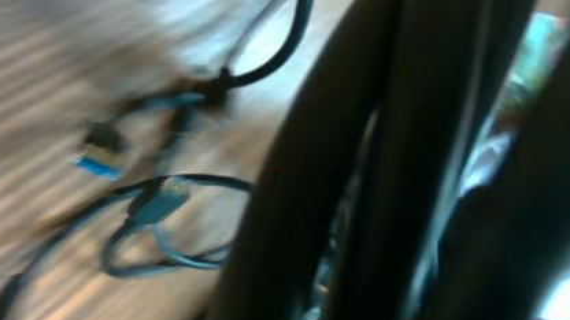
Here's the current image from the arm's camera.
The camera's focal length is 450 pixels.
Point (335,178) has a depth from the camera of 7 cm.
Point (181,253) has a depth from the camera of 27 cm.
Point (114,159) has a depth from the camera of 20 cm.
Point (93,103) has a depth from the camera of 18 cm.
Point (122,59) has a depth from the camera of 18 cm.
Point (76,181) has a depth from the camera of 19 cm.
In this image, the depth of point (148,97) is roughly 20 cm.
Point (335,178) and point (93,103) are 14 cm apart.
